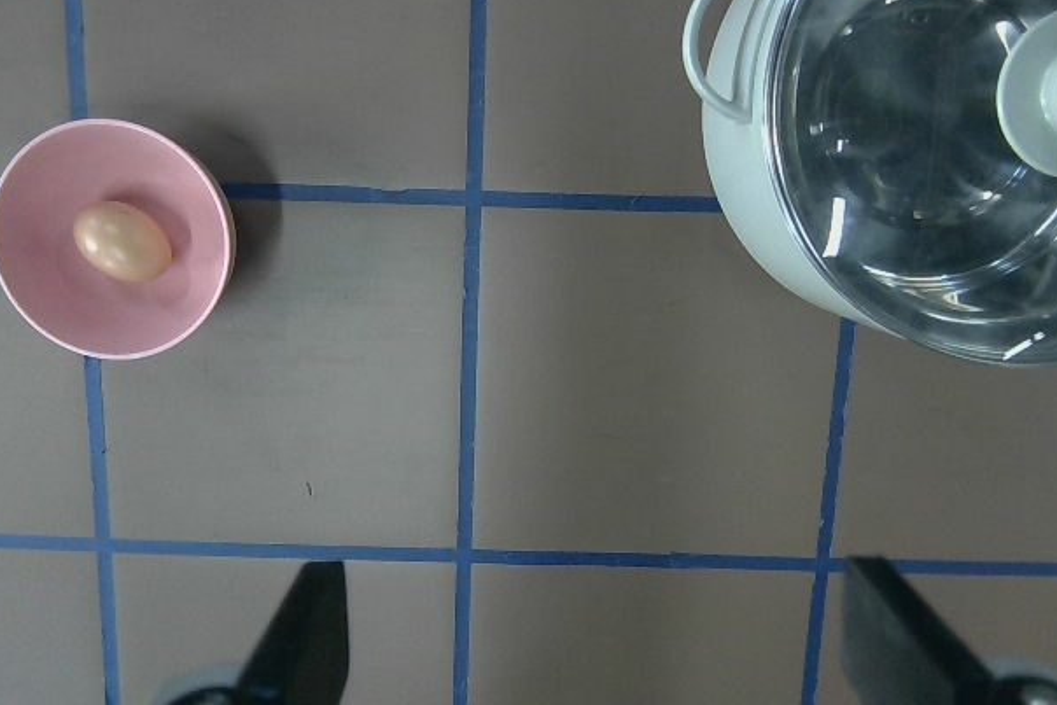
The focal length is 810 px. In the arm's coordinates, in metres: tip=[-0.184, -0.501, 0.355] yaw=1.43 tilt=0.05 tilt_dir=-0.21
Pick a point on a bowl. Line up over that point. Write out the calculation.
Bowl: pixel (67, 324)
Going straight down, the gripper lands at: (547, 292)
Gap right in the picture ≈ -0.278 m
Gap up in the picture ≈ -0.008 m
Picture right, in the arm's axes = (cos(yaw), sin(yaw)) = (cos(1.43), sin(1.43)) = (0.140, 0.990)
Picture up, in the arm's axes = (-sin(yaw), cos(yaw)) = (-0.990, 0.140)
Move = gap right · picture right + gap up · picture up = -0.278 · (0.140, 0.990) + (-0.008) · (-0.990, 0.140) = (-0.031, -0.276) m
Goal = tip + move = (-0.184, -0.501) + (-0.031, -0.276) = (-0.215, -0.777) m
Length of the move = √((-0.031)² + (-0.276)²) = 0.278 m
Already lined up (within 0.02 m)? 0.278 ≥ 0.02, so no
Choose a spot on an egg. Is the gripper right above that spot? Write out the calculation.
Egg: pixel (125, 240)
Going straight down, the gripper lands at: (547, 292)
Gap right in the picture ≈ -0.250 m
Gap up in the picture ≈ 0.038 m
Picture right, in the arm's axes = (cos(yaw), sin(yaw)) = (cos(1.43), sin(1.43)) = (0.140, 0.990)
Picture up, in the arm's axes = (-sin(yaw), cos(yaw)) = (-0.990, 0.140)
Move = gap right · picture right + gap up · picture up = -0.250 · (0.140, 0.990) + 0.038 · (-0.990, 0.140) = (-0.073, -0.242) m
Goal = tip + move = (-0.184, -0.501) + (-0.073, -0.242) = (-0.257, -0.743) m
Length of the move = √((-0.073)² + (-0.242)²) = 0.253 m
Lined up (within 0.02 m)? 0.253 ≥ 0.02, so no
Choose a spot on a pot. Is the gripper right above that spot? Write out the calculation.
Pot: pixel (744, 172)
Going straight down, the gripper lands at: (547, 292)
Gap right in the picture ≈ 0.097 m
Gap up in the picture ≈ 0.075 m
Picture right, in the arm's axes = (cos(yaw), sin(yaw)) = (cos(1.43), sin(1.43)) = (0.140, 0.990)
Picture up, in the arm's axes = (-sin(yaw), cos(yaw)) = (-0.990, 0.140)
Move = gap right · picture right + gap up · picture up = 0.097 · (0.140, 0.990) + 0.075 · (-0.990, 0.140) = (-0.061, 0.107) m
Goal = tip + move = (-0.184, -0.501) + (-0.061, 0.107) = (-0.245, -0.394) m
Length of the move = √((-0.061)² + 0.107²) = 0.123 m
Lined up (within 0.02 m)? 0.123 ≥ 0.02, so no
